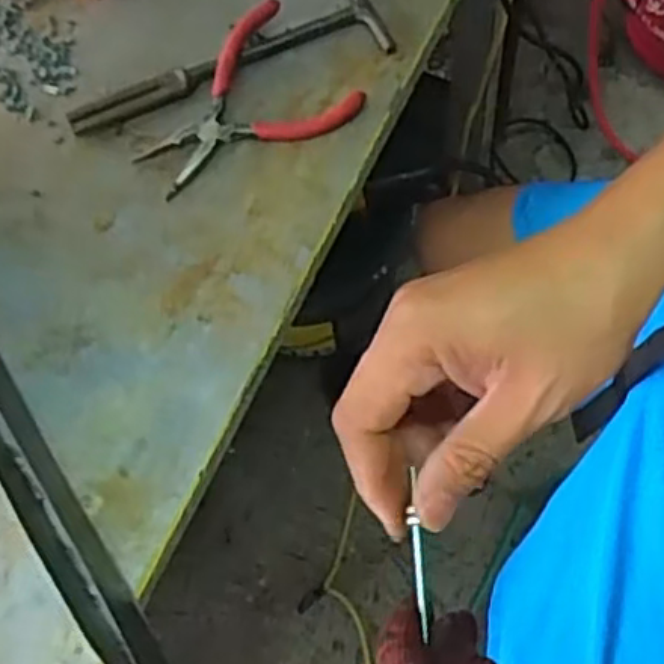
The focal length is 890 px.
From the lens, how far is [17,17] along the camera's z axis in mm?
688

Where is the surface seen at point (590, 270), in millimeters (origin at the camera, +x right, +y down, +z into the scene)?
(94, -22, 313)

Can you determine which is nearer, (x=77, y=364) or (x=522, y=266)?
(x=522, y=266)

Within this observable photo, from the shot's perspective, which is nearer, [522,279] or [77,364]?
[522,279]

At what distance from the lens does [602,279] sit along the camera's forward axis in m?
0.31

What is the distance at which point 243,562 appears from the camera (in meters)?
1.28

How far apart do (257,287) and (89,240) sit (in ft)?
0.38

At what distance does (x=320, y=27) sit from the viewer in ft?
2.16

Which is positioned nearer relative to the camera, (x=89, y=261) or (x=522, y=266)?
(x=522, y=266)

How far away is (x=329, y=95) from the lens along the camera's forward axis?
63.7 centimetres

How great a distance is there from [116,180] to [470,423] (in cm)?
38.8

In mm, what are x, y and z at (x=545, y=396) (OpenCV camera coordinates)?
(77, 23, 312)

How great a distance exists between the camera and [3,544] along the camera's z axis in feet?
1.83

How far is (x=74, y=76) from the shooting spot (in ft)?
2.18

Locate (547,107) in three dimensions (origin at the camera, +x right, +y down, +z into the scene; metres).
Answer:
(0.364, -0.376, 1.479)

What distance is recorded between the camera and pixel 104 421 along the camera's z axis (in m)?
0.57

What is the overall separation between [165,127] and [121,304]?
12.7 centimetres

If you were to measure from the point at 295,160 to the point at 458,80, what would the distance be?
0.39 metres

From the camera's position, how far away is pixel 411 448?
0.36m

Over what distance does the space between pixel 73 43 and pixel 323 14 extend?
0.584 ft

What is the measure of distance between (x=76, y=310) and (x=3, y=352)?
51mm
